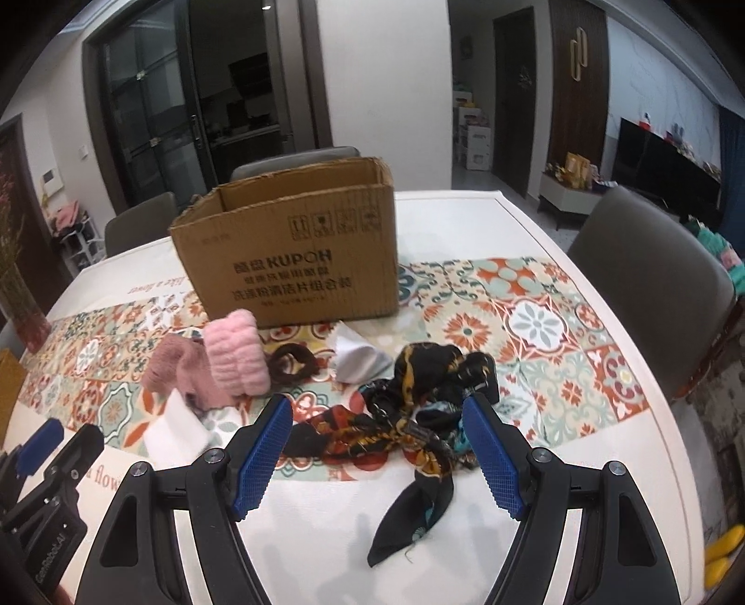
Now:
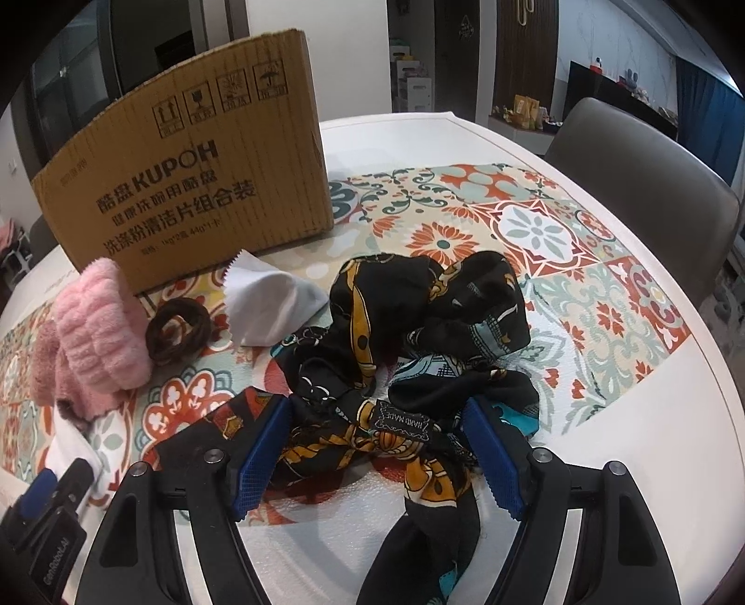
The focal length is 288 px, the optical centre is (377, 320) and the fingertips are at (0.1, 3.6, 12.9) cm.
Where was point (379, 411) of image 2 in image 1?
[407, 424]
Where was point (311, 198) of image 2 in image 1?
[387, 294]
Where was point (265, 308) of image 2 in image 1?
[355, 363]
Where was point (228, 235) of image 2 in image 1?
[328, 307]
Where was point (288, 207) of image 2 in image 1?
[371, 297]
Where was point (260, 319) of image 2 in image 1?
[352, 369]
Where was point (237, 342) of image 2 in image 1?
[335, 379]
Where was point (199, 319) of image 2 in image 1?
[306, 359]
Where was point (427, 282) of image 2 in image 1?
[448, 362]
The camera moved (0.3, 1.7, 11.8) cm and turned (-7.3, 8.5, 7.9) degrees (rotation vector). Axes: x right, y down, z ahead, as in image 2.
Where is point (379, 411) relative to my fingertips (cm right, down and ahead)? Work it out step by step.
In image 1: (407, 424)
Lens distortion: too large to triangulate
Estimated depth ≈ 10.0 cm
Right of the camera = (x - centre x) × depth / focal length = (379 - 377) × 10.0 / 288 = 0.1 cm
Down from the camera = (y - centre y) × depth / focal length = (411 - 320) × 10.0 / 288 = 3.2 cm
From the fingertips = (right, down, depth) - fingertips = (0.1, 3.2, 10.0) - (0.1, 3.6, 12.9) = (0.0, -0.4, -2.9) cm
Between the fingers? maybe
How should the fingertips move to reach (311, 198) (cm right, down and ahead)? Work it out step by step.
In image 1: (387, 294)
Lens distortion: too large to triangulate
Estimated depth ≈ 17.7 cm
Right of the camera ≈ -4.4 cm
Down from the camera ≈ -8.2 cm
From the fingertips = (right, down, depth) - fingertips = (-4.4, -8.2, 17.7) - (0.1, 3.6, 12.9) = (-4.5, -11.8, 4.8) cm
Between the fingers? no
